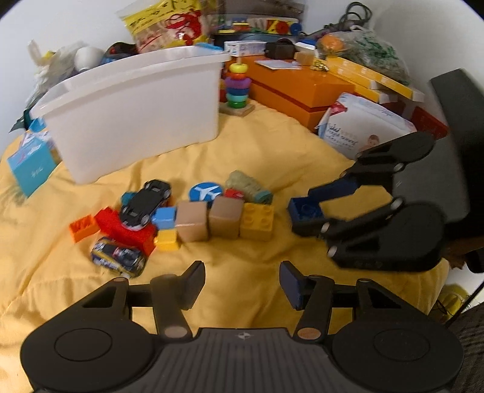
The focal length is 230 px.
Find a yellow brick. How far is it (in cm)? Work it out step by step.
Location: (257, 221)
Endpoints: (254, 240), (259, 204)
Apparent size = √((259 - 254)² + (240 - 204)²) = 36 px
Actual size ≈ 3.6 cm
Depth = focal length · actual size / apparent size = 230 · 3.6 / 36 = 23.0 cm
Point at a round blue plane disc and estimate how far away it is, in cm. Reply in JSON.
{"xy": [206, 192], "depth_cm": 24.5}
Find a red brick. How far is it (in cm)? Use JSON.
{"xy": [121, 230], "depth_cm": 18.9}
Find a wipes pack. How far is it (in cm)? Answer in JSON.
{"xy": [363, 127], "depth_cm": 27.6}
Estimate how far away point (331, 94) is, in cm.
33.6
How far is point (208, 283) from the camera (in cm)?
18.7
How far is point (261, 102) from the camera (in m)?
0.437
